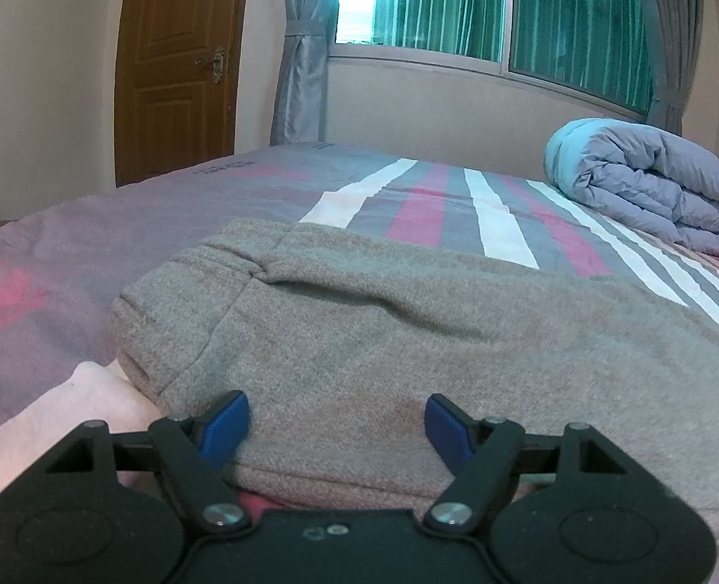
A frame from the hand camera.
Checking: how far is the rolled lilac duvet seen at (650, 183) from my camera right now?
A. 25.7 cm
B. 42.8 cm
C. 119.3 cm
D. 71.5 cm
D
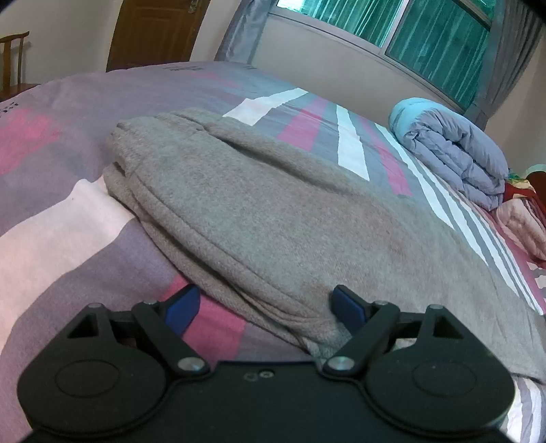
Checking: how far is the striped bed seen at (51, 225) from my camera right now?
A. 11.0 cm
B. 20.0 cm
A
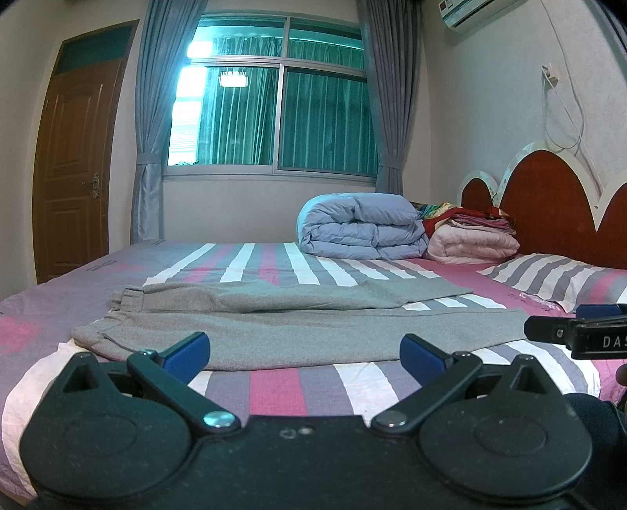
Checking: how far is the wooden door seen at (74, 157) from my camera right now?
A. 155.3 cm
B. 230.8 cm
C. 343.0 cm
A
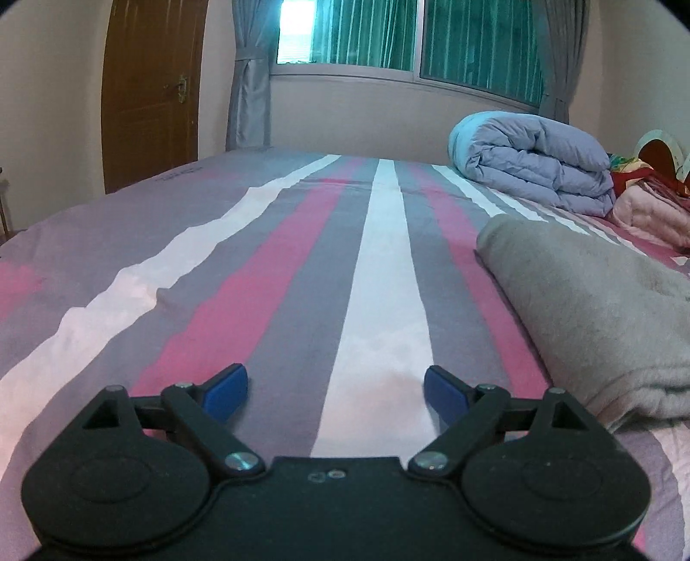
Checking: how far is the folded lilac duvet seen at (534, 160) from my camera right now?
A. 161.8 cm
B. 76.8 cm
B
